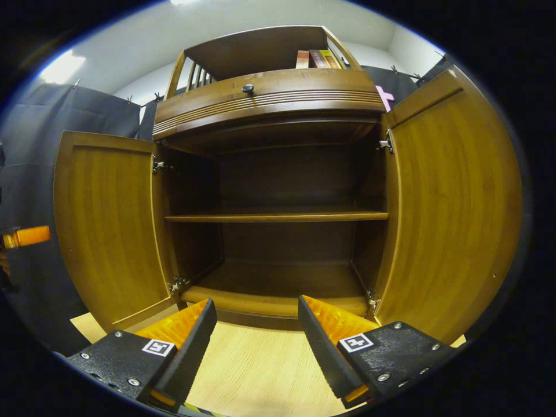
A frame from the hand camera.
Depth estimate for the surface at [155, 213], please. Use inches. I'd estimate 16.6 inches.
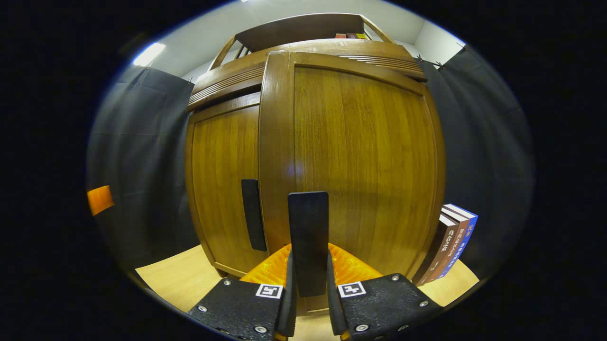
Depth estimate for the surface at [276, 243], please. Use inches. I'd estimate 6.0 inches.
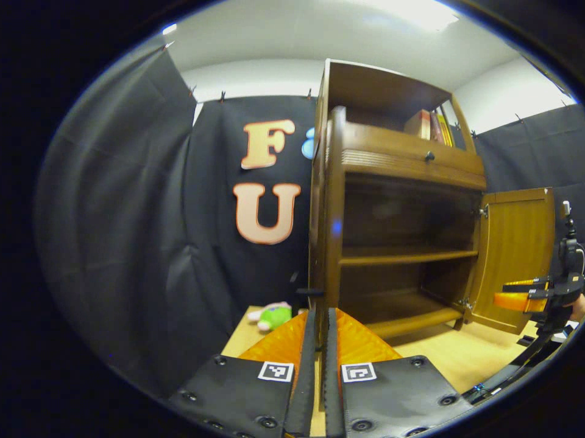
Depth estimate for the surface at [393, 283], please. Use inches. I'd estimate 30.2 inches.
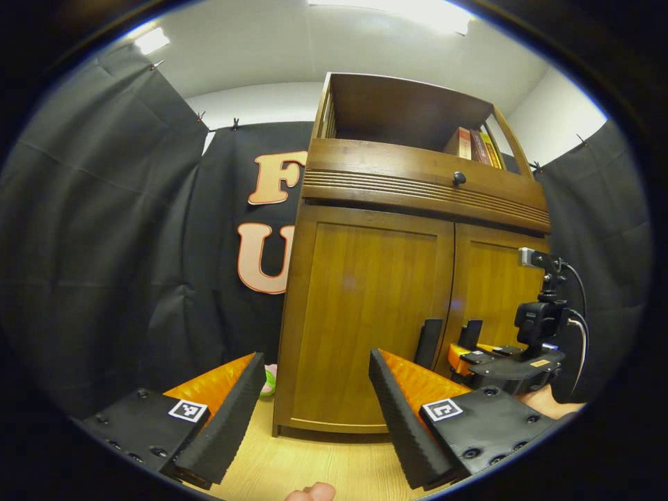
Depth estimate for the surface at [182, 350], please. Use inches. I'd estimate 28.4 inches.
